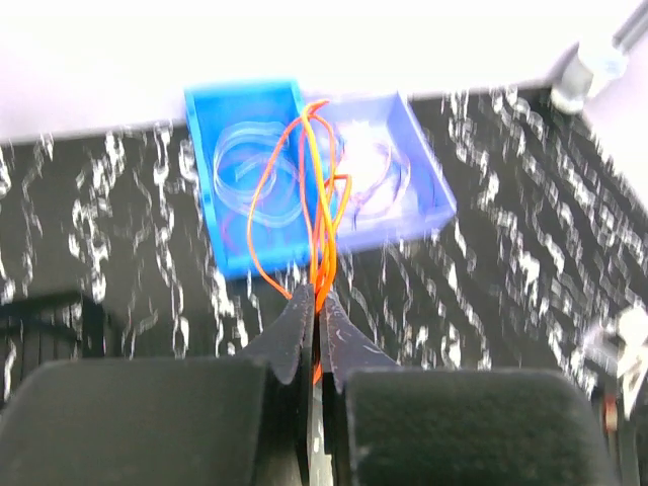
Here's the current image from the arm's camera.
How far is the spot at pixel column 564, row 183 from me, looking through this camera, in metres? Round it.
0.67 metres
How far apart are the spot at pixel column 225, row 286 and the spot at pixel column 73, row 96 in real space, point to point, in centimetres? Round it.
34 centimetres
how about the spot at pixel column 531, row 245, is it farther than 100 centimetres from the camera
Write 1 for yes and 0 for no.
0
